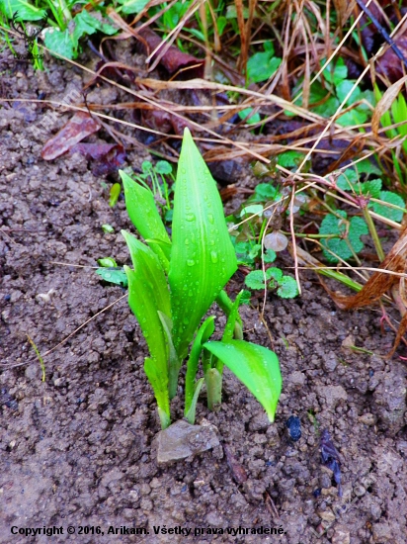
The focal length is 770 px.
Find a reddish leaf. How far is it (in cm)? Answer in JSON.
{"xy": [70, 136], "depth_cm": 66.3}
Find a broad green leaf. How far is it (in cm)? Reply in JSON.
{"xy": [196, 245], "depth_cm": 44.7}
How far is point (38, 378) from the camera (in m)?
0.525
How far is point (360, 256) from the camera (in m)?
0.634
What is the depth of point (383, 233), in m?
0.645
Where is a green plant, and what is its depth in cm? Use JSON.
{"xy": [189, 293], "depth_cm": 46.4}
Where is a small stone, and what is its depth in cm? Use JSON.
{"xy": [184, 441], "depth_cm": 49.0}
